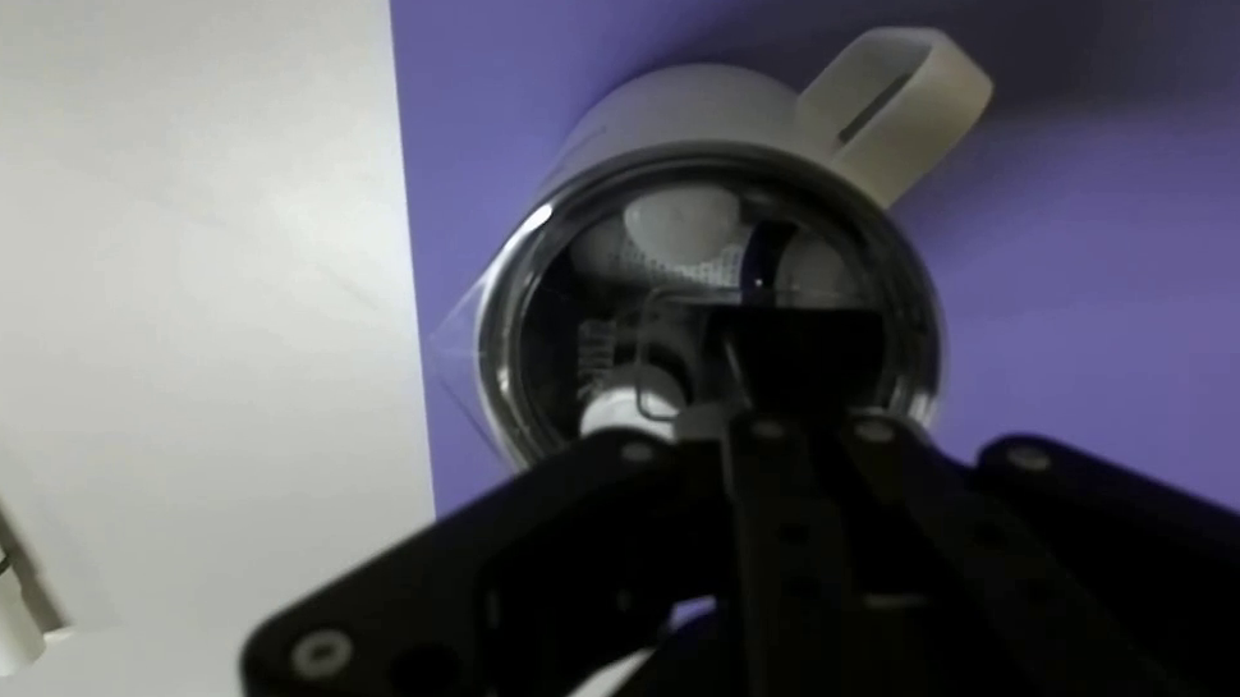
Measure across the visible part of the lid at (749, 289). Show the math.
Physical size ≈ 8.4 cm
Opposite edges: (445, 323), (923, 270)
Size in the image = √((923 − 445)² + (323 − 270)²) = 481 px
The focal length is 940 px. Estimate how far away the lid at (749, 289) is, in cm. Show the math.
Distance = focal length × physical size ÷ size in the image = 940 × 8.4 ÷ 481 = 16.4 cm
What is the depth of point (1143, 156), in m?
0.244
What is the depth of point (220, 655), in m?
0.339
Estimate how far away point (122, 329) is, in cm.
29.3
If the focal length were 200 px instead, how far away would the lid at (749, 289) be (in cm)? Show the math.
Distance = focal length × physical size ÷ size in the image = 200 × 8.4 ÷ 481 = 3.5 cm
